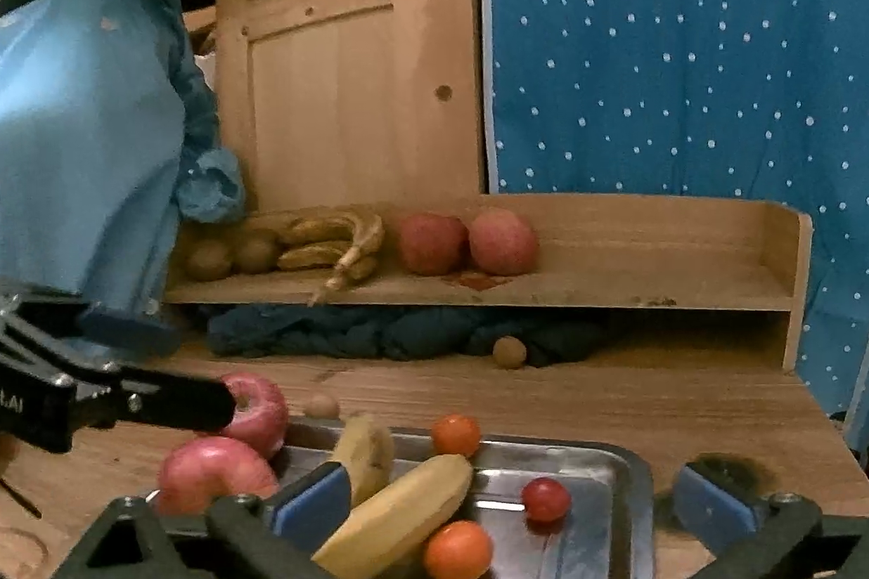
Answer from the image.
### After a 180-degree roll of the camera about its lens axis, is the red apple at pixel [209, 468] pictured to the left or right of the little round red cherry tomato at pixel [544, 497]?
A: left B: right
B

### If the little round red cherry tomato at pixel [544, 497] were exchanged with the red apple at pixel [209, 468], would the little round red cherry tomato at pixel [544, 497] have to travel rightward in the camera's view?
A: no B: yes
A

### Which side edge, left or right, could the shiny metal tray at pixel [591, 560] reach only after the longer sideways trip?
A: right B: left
B

